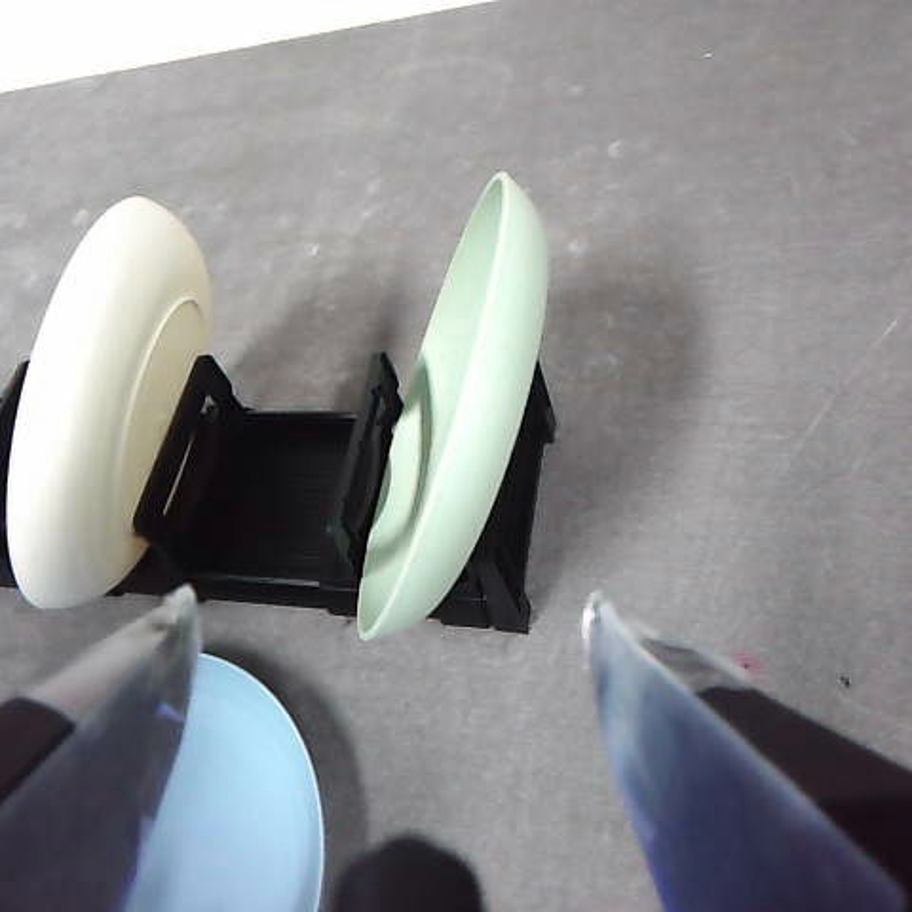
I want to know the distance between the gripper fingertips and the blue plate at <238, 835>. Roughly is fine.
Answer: Approximately 299 millimeters.
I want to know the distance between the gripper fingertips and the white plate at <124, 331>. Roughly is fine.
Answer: Approximately 245 millimeters.
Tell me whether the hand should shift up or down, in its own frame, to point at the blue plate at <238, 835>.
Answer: Down.
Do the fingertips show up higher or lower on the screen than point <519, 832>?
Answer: Higher.
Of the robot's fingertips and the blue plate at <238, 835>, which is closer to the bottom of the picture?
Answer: The blue plate at <238, 835>.
